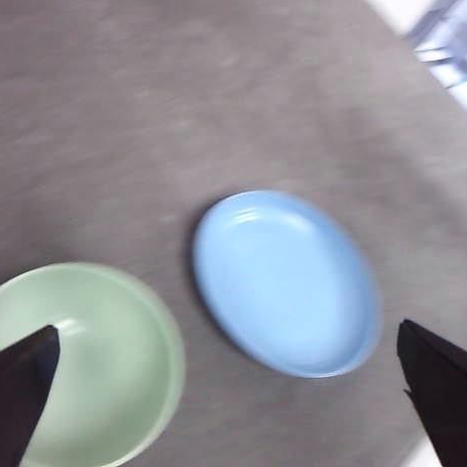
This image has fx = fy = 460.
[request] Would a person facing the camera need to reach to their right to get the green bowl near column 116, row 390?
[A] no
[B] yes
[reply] B
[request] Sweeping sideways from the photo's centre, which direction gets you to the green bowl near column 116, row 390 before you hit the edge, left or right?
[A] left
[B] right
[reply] A
